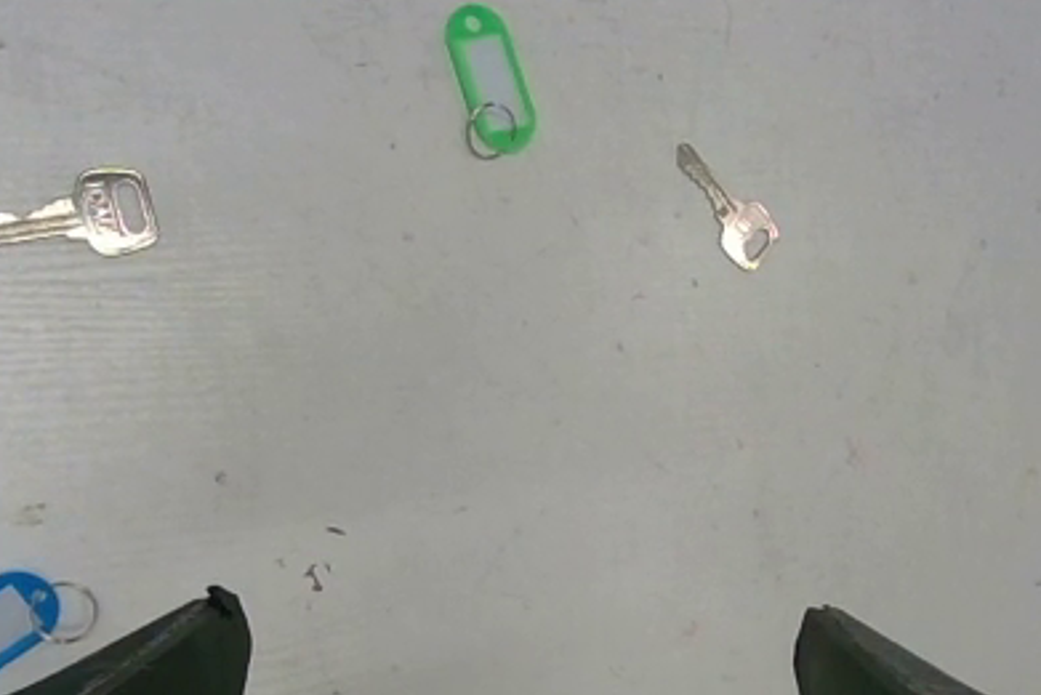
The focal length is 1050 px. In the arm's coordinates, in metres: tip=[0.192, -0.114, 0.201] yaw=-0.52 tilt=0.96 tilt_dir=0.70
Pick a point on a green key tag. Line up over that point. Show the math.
Green key tag: pixel (477, 38)
Going straight down, the gripper lands at: (271, 554)
Error right in the picture ≈ 0.065 m
Error up in the picture ≈ 0.168 m
Picture right, in the arm's axes = (cos(yaw), sin(yaw)) = (cos(-0.52), sin(-0.52)) = (0.868, -0.497)
Picture up, in the arm's axes = (-sin(yaw), cos(yaw)) = (0.497, 0.868)
Move = error right * picture right + error up * picture up = 0.065 * (0.868, -0.497) + 0.168 * (0.497, 0.868) = (0.140, 0.114) m
New position = tip + move = (0.192, -0.114) + (0.140, 0.114) = (0.332, 0.000) m
Distance to move = sqrt(0.140^2 + 0.114^2) = 0.181 m
Already lined up (within 0.02 m)? 0.181 >= 0.02, so no
